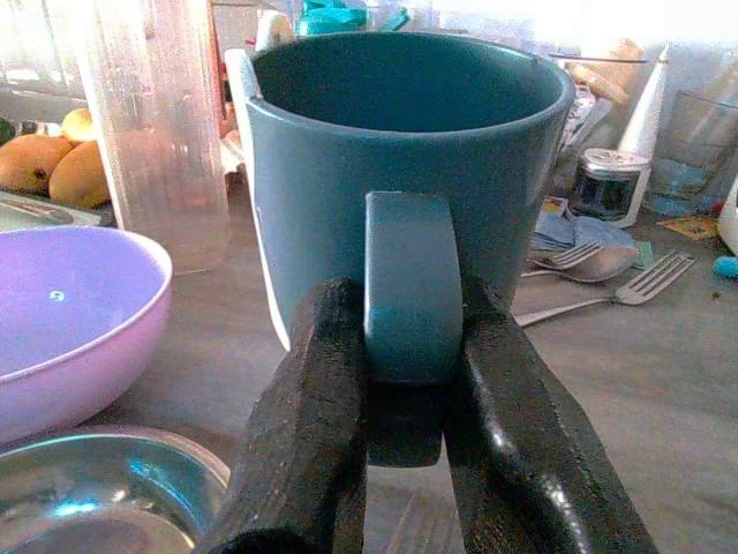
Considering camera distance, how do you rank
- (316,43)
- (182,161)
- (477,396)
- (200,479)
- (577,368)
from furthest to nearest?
(182,161) > (577,368) > (200,479) > (316,43) > (477,396)

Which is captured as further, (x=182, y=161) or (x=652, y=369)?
(x=182, y=161)

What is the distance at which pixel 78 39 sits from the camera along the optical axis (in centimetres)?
27.2

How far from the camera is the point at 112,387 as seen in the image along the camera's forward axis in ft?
0.641

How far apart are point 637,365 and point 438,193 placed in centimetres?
23.8

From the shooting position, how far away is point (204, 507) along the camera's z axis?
6.40 inches

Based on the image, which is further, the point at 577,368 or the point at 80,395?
the point at 577,368

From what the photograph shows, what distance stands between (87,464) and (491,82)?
0.651 ft

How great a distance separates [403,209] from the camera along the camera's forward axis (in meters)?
0.084

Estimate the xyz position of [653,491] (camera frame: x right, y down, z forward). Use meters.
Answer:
(0.120, 0.093, 0.195)

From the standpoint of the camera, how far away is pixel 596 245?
0.383 m

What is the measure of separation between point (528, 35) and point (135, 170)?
0.436m

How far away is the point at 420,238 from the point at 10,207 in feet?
1.533

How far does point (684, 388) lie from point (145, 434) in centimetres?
26.7

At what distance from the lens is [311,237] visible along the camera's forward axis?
99 mm

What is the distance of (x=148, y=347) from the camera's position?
209 mm

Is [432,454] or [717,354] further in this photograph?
[717,354]

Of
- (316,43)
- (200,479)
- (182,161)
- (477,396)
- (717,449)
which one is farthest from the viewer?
(182,161)

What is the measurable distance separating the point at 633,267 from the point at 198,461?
34.4 centimetres

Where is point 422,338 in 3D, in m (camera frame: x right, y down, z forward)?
(0.008, 0.010, 0.069)

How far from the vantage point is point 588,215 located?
45.1cm

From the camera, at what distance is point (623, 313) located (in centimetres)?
31.2

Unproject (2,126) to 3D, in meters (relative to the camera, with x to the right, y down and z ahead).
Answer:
(-0.447, -0.176, 0.569)
